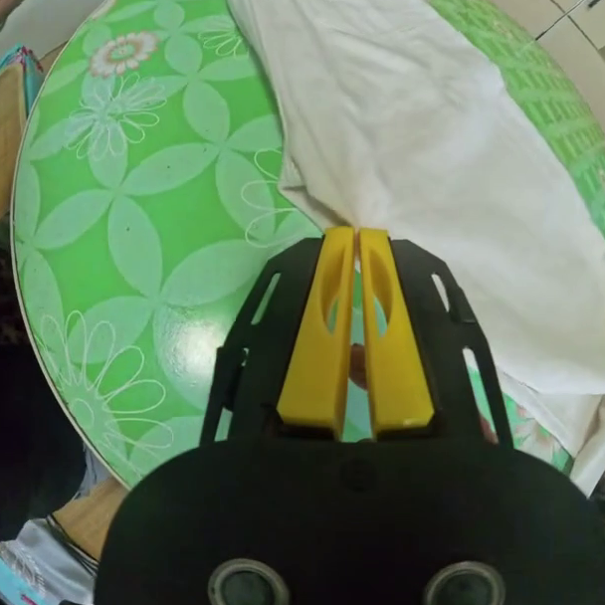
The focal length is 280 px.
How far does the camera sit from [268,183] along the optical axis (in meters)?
0.23

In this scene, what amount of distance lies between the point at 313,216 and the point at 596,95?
127.9 centimetres

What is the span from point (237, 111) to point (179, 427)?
26.8 cm

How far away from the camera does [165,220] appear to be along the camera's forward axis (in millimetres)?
208

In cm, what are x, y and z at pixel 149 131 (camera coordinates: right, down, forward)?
(-14.6, -14.4, 21.0)

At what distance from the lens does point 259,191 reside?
22.3cm

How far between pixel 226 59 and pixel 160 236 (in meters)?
0.20

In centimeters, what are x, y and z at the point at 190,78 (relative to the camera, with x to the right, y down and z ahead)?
(-12.6, -21.4, 22.0)

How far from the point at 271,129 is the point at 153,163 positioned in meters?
0.11

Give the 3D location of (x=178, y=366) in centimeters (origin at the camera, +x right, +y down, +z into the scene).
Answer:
(-9.2, 4.7, 20.1)

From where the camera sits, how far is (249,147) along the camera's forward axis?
22.5 cm

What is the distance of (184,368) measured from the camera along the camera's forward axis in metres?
0.20

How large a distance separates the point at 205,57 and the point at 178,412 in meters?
0.33

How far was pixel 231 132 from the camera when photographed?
22.3cm

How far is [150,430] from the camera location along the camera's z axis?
192mm

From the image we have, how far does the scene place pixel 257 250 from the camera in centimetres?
21.9

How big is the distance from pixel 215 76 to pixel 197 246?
0.591ft

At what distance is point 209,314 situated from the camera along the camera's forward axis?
0.21 m
